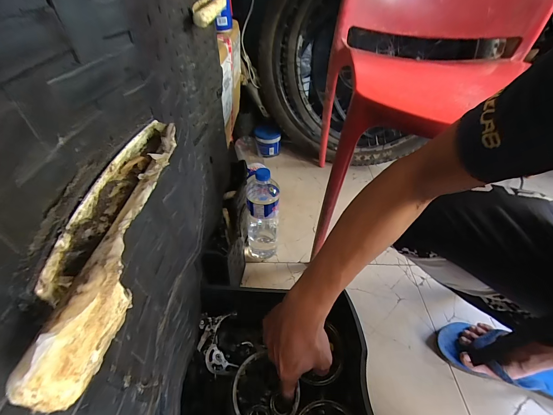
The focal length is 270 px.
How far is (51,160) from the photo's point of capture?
0.087m

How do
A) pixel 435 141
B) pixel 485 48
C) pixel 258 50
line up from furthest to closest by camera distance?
pixel 258 50
pixel 485 48
pixel 435 141

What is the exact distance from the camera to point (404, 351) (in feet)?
1.859

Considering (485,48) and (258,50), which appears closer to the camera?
(485,48)

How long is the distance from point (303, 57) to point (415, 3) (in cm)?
41.0

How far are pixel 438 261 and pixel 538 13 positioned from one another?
577 mm

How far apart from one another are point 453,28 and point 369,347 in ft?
2.469

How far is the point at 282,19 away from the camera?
33.21 inches

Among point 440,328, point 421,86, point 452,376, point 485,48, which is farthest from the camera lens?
point 485,48

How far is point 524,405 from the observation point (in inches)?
19.75

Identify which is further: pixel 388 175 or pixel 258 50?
pixel 258 50

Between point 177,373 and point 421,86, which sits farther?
point 421,86

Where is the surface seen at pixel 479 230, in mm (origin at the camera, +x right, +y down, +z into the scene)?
(317, 37, 414)

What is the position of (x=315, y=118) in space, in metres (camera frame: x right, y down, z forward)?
(0.147, -0.339, 1.012)

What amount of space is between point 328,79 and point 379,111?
42.7cm

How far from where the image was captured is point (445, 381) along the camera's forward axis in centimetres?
53.1

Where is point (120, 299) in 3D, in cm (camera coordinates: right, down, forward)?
(-4.4, 2.6, 7.5)

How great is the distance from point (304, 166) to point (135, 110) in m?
0.923

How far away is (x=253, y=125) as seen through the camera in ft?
3.385

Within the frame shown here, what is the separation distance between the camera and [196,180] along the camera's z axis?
25.9 cm

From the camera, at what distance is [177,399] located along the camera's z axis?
0.320 m

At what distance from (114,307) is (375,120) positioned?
416mm

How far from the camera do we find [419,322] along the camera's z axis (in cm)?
61.0
